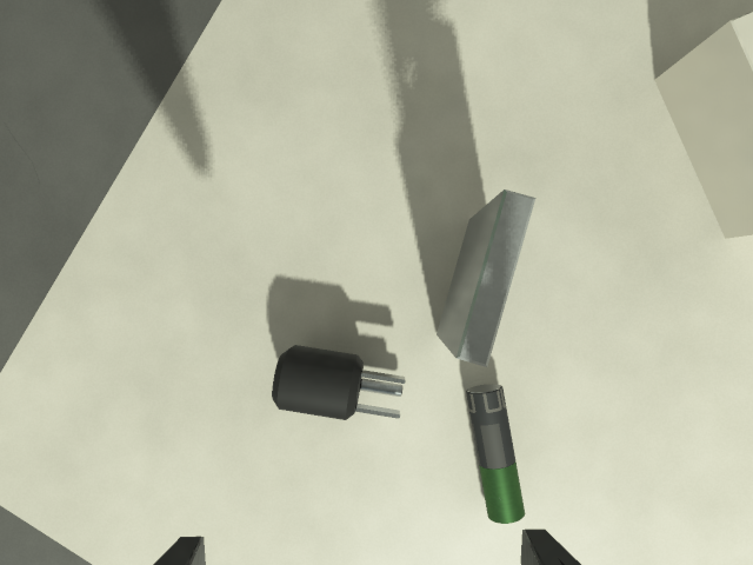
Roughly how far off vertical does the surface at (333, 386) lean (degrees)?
84 degrees
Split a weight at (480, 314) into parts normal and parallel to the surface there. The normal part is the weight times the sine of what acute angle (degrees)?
90 degrees
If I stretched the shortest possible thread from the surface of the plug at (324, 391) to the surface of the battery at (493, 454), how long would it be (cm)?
2.5 centimetres
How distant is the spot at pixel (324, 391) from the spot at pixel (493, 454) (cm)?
6.9 centimetres
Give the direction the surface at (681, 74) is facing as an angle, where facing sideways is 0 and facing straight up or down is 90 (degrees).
0 degrees
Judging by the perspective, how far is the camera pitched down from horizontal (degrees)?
88 degrees
